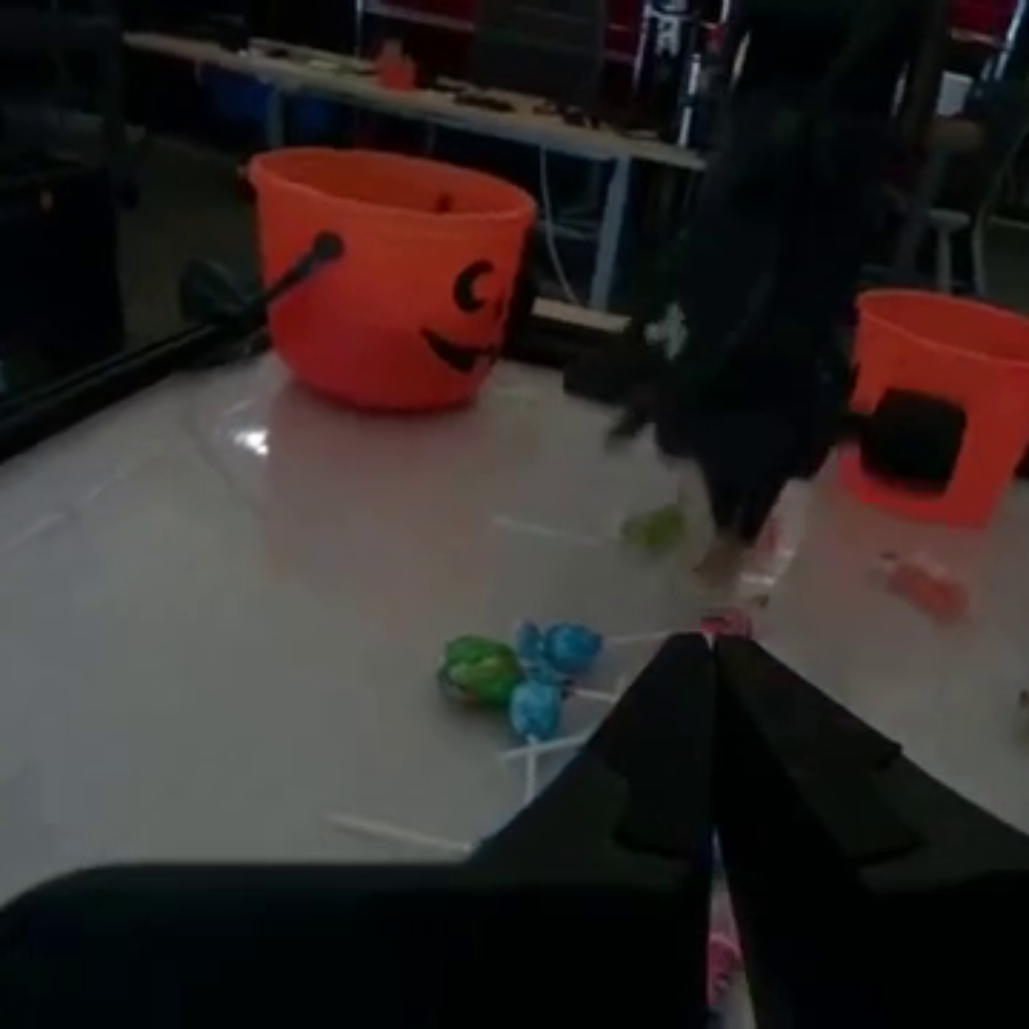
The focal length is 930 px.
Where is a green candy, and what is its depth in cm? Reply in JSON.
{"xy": [481, 673], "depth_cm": 36.3}
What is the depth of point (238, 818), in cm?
30.5
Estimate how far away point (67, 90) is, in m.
3.34
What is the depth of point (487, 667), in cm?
36.5
